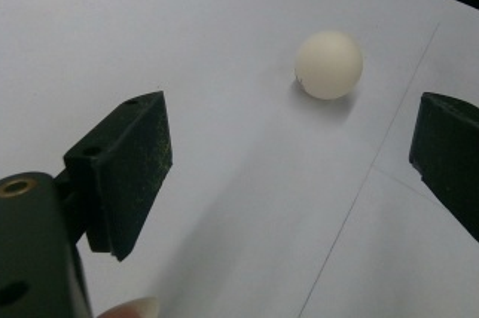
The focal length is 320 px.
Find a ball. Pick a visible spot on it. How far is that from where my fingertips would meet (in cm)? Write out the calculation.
Where the fingertips would meet: pixel (284, 125), depth ~ 10.8 cm
Ball: pixel (328, 63), depth ~ 17.4 cm
Ahead = object depth - fingertip depth = 17.4 - 10.8 = 6.6 cm
Right of the fingertips ~ 2.6 cm
Down from the fingertips ~ -3.7 cm
Distance = sqrt(ahead**2 + right**2 + down**2) = sqrt(6.6**2 + 2.6**2 + (-3.7)**2) = 8.0 cm
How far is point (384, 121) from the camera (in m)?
0.203
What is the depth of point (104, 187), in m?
0.070
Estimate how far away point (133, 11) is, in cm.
22.3
